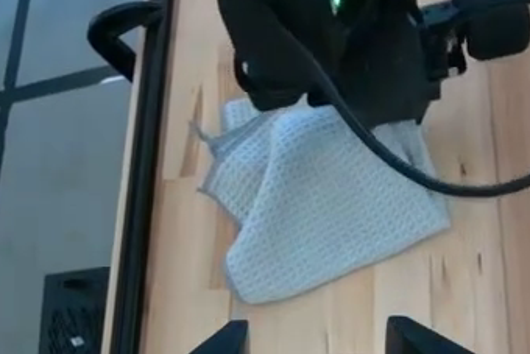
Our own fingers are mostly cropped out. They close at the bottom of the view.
How far is the cloth located at (328,211) in front of your fingers, counting only the direction they point (m)? No need to be exact. Answer in a sentence.
=> The approach depth from the fingertips to the cloth located at (328,211) is about 0.33 m.
How far laterally do the gripper fingers have to travel to be aligned with the cloth located at (328,211) (m)? No need to be exact. Answer in a sentence.
=> The horizontal offset in the image from the tool tip to the cloth located at (328,211) is 0.04 m right.
